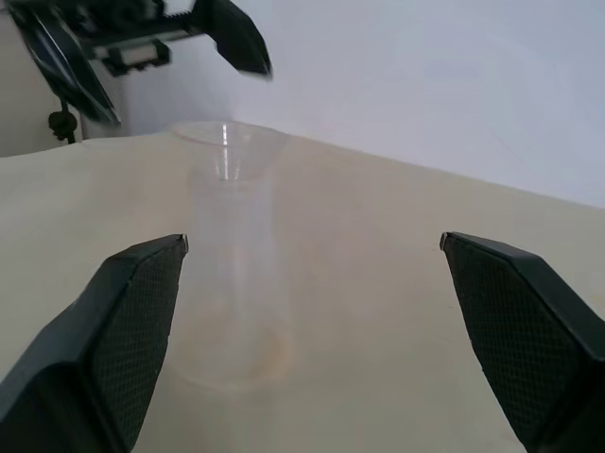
Would you say the spot at (547,369) sits under 39mm away from the camera? True or false?

false

ok so the spot at (91,42) and the spot at (137,325), which one is further away from the camera in this shot

The farther one is the spot at (91,42).

Checking: how far is the spot at (91,42) from the spot at (551,275)? (in mm)

That's roughly 229mm.

Give me the difference in range between the spot at (179,21) and the spot at (551,275), the first being farther. (in mm)

I'd say 149mm.

Report the point-to-point distance between the spot at (547,369) and the spot at (98,42). (in mm)

Roughly 236mm in a straight line.

The spot at (179,21) from the spot at (137,325), distance? (in mm)

Somewhere around 208mm.

